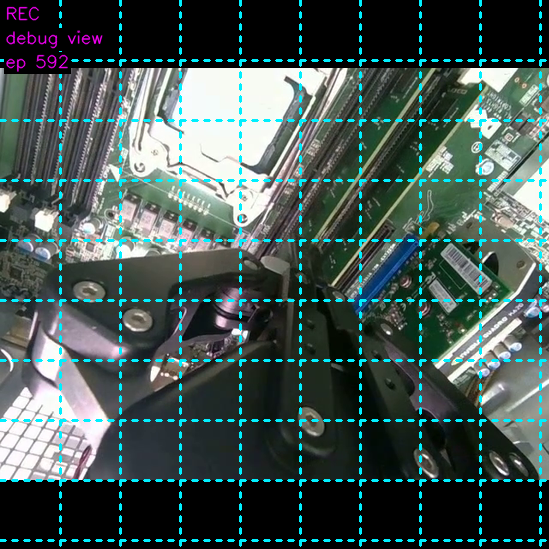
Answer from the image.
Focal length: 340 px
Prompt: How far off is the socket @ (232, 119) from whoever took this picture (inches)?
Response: 5.9 inches

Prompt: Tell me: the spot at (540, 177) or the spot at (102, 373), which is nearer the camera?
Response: the spot at (102, 373)

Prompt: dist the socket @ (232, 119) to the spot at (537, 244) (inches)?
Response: 7.1 inches

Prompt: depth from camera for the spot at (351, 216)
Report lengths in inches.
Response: 6.9 inches

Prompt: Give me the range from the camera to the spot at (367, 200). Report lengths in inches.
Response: 6.6 inches

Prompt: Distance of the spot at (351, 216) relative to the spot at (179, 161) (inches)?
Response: 3.5 inches

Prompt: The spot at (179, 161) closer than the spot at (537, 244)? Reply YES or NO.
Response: YES

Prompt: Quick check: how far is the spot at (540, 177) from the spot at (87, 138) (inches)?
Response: 8.5 inches

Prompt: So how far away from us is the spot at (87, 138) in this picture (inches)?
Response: 6.2 inches

